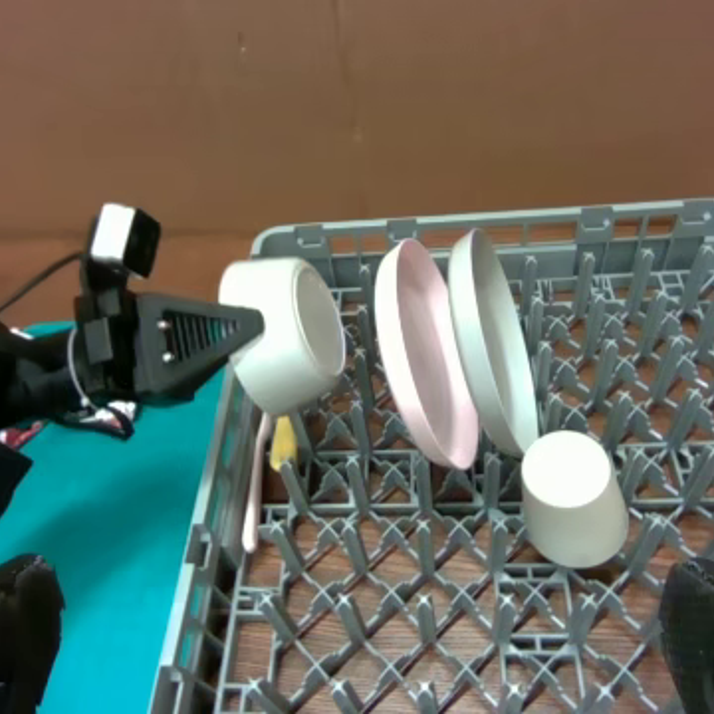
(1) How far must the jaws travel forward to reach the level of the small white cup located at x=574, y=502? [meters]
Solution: 0.265 m
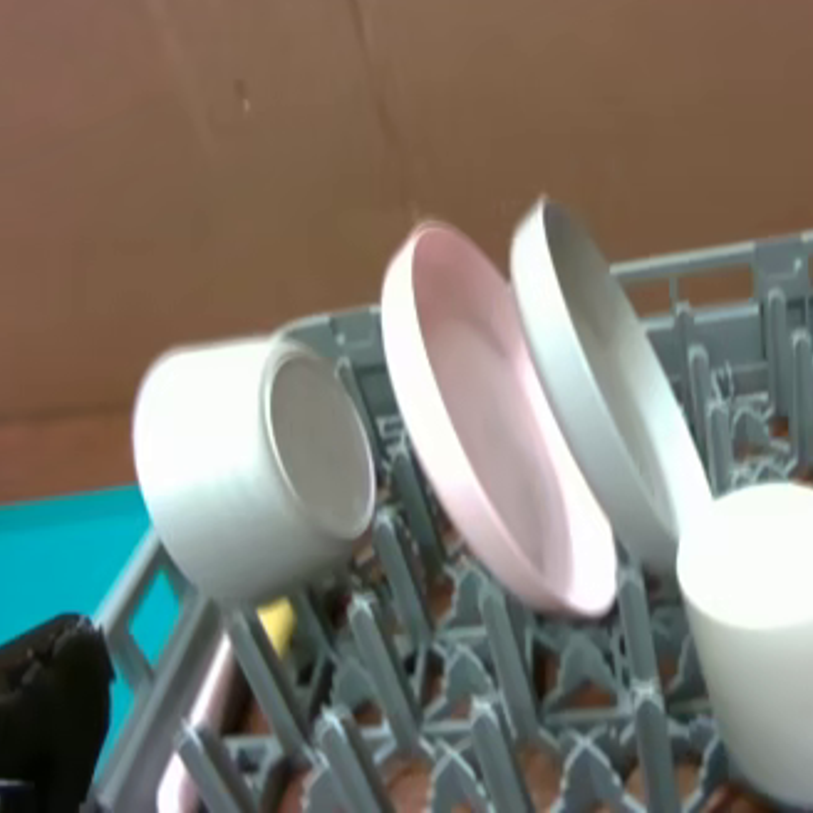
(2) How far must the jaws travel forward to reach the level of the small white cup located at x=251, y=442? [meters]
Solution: 0.187 m
